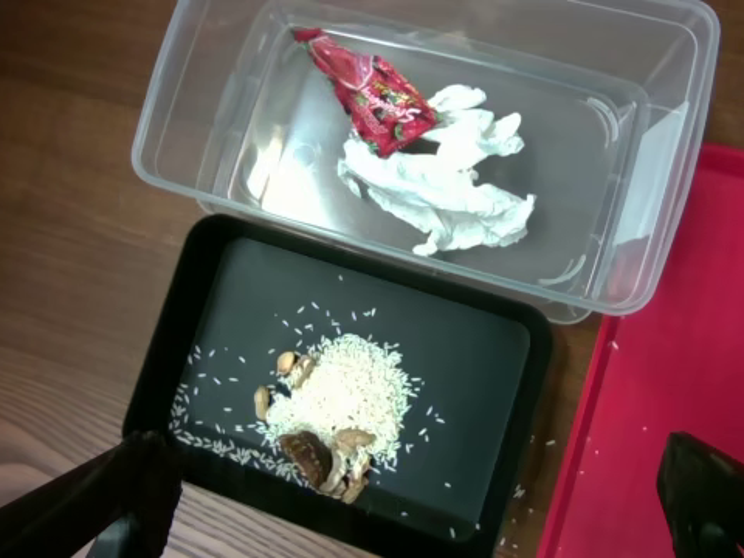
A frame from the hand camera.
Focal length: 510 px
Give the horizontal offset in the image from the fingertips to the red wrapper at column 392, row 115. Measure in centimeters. 1.9 centimeters to the left
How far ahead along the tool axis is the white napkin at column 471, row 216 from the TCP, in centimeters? 26.3 centimeters
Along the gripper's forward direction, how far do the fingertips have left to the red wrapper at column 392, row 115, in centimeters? 30.6 centimeters
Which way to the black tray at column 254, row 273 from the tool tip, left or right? left
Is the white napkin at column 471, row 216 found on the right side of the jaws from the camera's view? yes
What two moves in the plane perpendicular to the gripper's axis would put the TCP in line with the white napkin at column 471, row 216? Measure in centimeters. 3.6 centimeters to the right, then 4.2 centimeters down
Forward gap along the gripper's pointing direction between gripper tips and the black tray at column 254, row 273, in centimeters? 28.4 centimeters
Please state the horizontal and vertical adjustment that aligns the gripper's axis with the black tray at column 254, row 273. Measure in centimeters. 12.8 centimeters to the left, then 9.6 centimeters down
